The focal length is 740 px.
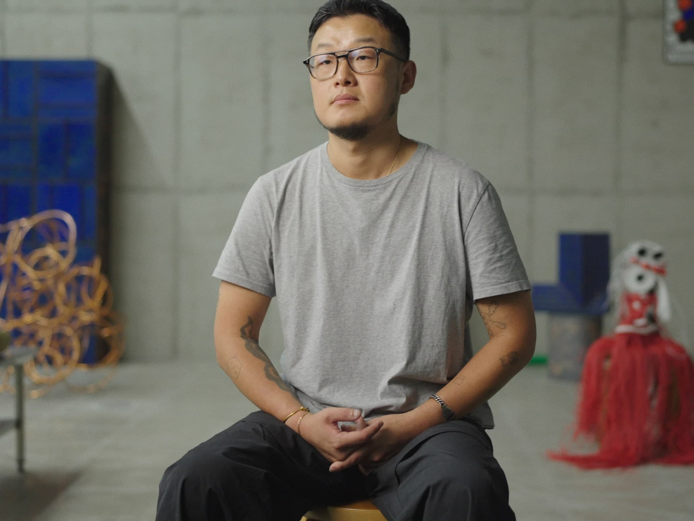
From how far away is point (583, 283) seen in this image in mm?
4755

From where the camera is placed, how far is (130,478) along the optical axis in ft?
9.21

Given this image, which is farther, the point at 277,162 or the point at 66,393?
the point at 277,162

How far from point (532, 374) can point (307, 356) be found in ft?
12.4

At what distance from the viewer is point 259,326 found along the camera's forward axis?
1.64 m

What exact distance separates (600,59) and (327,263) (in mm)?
4557

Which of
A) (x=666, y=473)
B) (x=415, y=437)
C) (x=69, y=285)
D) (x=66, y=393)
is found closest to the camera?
(x=415, y=437)

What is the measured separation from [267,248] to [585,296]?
11.8ft

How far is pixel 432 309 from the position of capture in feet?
4.88

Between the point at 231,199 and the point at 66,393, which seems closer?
the point at 66,393

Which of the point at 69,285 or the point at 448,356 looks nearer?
the point at 448,356

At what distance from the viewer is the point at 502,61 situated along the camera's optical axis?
5.42 meters

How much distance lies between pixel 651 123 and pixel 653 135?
0.30ft

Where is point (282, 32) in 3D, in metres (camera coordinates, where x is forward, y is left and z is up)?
(5.42, 0.47, 1.67)

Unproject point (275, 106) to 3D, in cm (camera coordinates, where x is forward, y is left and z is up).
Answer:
(547, 53, 114)

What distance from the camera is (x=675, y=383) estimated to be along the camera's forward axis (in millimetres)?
3052

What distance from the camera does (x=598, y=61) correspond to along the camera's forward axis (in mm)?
5411

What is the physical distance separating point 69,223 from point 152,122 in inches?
44.6

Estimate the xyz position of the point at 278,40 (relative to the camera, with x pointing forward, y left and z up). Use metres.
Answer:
(5.43, 0.51, 1.61)

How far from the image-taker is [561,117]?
544 cm

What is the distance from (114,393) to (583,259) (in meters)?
3.01

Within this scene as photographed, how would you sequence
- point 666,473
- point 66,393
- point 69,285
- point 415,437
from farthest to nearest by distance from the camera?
1. point 69,285
2. point 66,393
3. point 666,473
4. point 415,437

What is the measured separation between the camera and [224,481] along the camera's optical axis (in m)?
1.30
